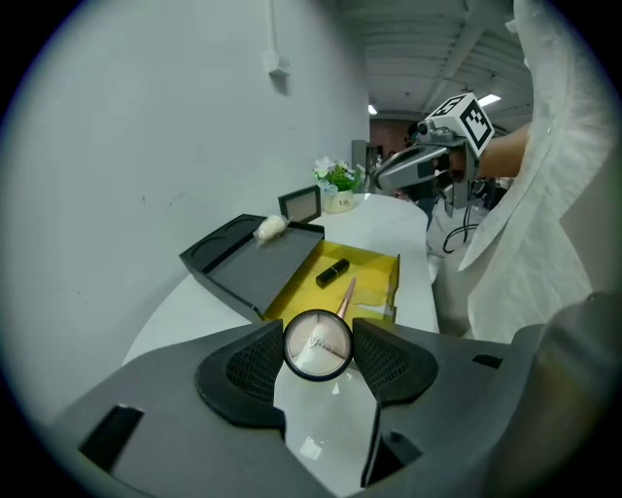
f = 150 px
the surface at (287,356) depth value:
83 mm
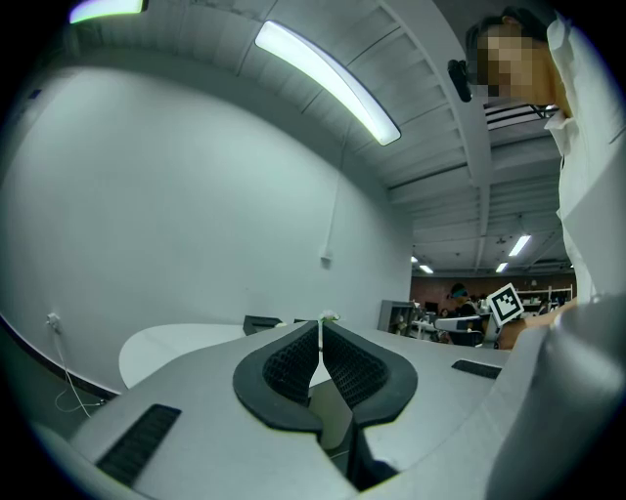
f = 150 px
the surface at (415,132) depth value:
1044 mm
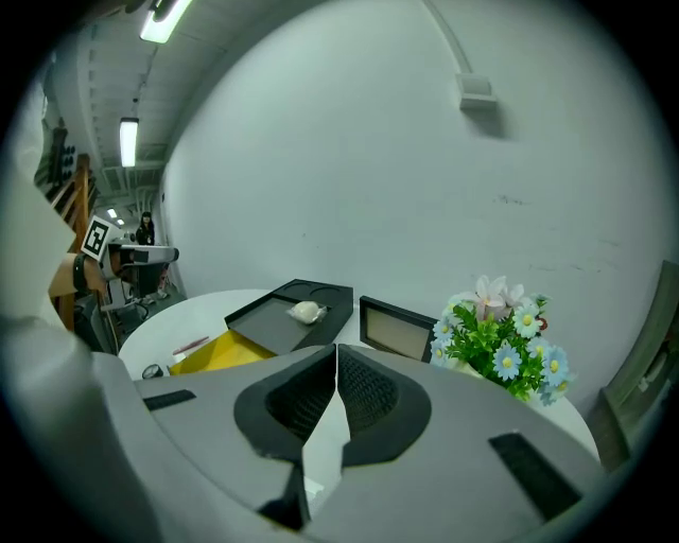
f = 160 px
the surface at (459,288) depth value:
356 mm
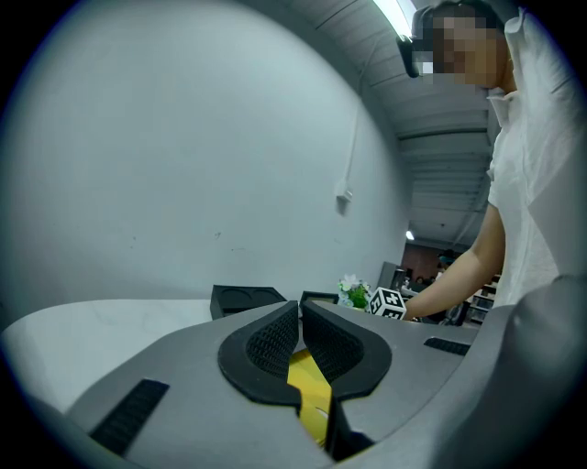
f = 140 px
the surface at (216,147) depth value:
351 mm
